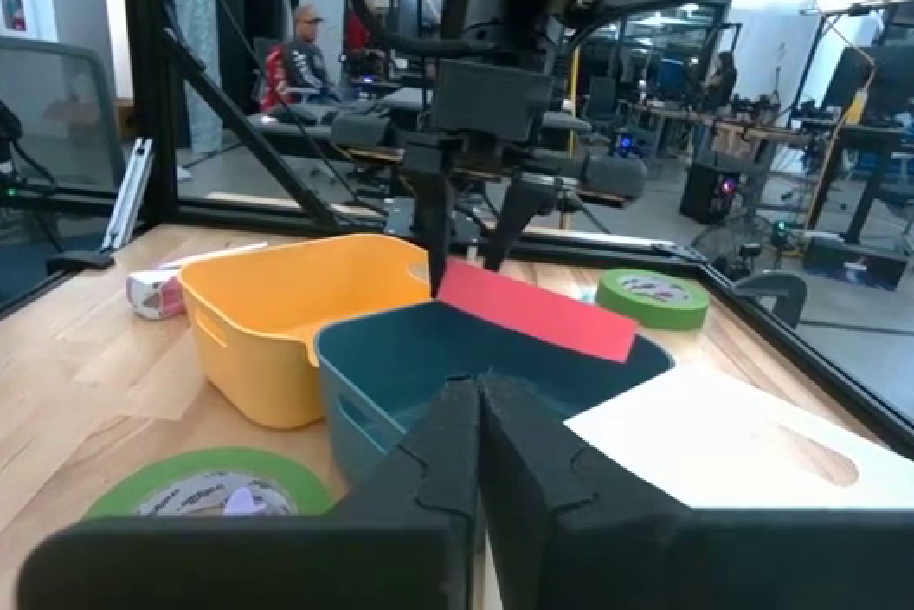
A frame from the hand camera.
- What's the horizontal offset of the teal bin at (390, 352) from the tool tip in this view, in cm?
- Estimate: 3.5cm left.
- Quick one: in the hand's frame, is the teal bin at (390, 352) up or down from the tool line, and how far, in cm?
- Move 11.0cm down.
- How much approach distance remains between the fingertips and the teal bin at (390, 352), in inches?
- 9.7in along the approach axis.
